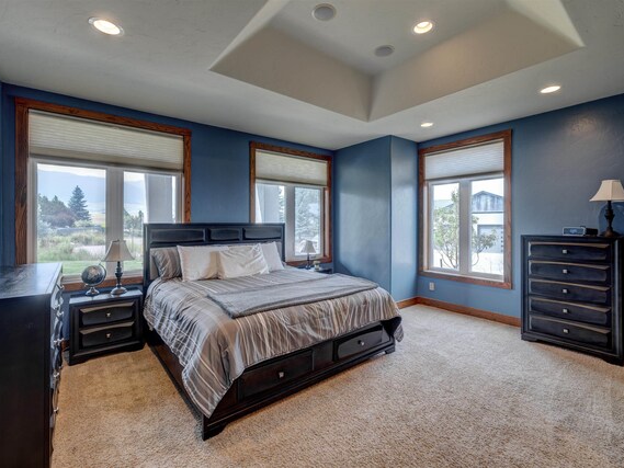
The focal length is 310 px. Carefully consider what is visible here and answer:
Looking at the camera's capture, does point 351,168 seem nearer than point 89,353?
No

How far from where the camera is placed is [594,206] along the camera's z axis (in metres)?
3.29

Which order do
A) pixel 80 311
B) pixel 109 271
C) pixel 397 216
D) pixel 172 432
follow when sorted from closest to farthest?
pixel 172 432
pixel 80 311
pixel 109 271
pixel 397 216

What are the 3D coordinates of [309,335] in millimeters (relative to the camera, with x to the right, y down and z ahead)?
(-15, 776, 2358)

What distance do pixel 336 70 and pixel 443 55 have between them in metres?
1.09

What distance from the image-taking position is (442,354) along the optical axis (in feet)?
9.99

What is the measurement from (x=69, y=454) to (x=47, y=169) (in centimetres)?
276

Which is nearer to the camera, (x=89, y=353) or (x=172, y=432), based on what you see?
(x=172, y=432)

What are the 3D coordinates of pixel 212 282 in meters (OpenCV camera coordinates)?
(-1.02, 0.49, 3.19)

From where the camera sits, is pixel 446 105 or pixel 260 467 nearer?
pixel 260 467

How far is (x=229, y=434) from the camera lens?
1.93 m

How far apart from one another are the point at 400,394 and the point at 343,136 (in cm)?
351

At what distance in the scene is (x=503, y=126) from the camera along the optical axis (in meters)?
3.96

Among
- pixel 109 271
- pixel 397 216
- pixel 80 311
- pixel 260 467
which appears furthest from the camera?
pixel 397 216

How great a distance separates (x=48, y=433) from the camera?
1.32m

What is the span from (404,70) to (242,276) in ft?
9.49

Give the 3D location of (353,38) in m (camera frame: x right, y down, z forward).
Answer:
(0.40, -1.86, 2.94)

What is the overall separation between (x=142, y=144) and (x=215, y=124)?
3.05ft

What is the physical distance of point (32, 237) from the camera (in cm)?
311

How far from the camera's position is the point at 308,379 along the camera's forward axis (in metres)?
2.42

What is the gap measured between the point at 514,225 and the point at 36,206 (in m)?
5.39

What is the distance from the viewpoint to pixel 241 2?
1.92 m

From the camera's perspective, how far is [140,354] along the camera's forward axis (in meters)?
3.10
